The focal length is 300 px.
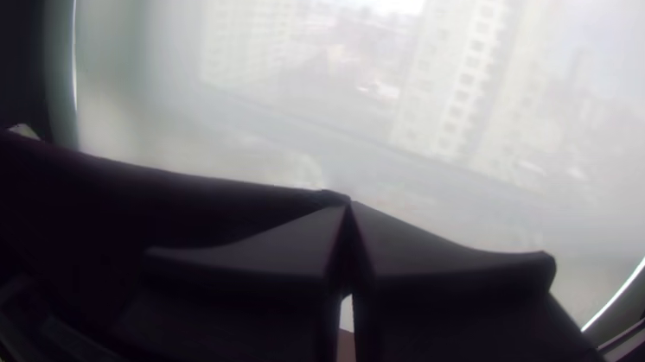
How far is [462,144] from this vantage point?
465 millimetres

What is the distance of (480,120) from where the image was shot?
0.436m

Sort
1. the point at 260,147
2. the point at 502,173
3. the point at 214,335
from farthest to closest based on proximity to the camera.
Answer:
the point at 260,147
the point at 502,173
the point at 214,335

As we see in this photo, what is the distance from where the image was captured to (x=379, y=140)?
0.517 meters

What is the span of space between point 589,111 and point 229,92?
697 millimetres

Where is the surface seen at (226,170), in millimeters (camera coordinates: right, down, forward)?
(-224, -19, 672)

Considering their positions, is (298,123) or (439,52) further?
(298,123)

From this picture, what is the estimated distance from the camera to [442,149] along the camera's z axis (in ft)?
1.583

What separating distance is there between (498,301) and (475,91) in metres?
0.466

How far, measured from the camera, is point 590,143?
0.366m

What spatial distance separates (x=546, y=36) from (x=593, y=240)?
0.442m

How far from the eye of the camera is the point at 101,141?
85.1 centimetres

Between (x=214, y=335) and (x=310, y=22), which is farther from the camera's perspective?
(x=310, y=22)

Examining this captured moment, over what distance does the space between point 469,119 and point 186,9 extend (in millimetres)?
620

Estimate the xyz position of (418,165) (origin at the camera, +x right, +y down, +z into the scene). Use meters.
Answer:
(0.172, -0.025, 0.512)

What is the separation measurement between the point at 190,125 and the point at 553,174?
77.9 cm

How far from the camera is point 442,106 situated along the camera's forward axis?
0.449 m

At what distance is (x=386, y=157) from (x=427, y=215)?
143 mm

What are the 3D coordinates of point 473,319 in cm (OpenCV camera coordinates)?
(2.2, 2.2, 3.7)

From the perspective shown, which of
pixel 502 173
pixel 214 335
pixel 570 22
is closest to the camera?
pixel 214 335

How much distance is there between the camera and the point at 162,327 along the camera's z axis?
0.119 feet

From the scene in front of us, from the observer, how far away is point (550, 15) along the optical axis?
12.20 inches

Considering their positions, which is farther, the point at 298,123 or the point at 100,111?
the point at 100,111
